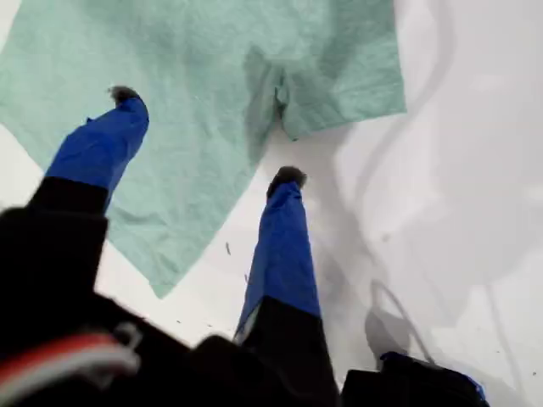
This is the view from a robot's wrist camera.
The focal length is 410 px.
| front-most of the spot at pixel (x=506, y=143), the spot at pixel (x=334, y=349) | The spot at pixel (x=506, y=143) |
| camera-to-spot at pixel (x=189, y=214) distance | 369 mm |
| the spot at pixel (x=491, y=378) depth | 309 mm |
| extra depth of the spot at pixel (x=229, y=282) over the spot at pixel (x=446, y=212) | 81 mm |
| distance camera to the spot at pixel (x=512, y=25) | 246 mm |
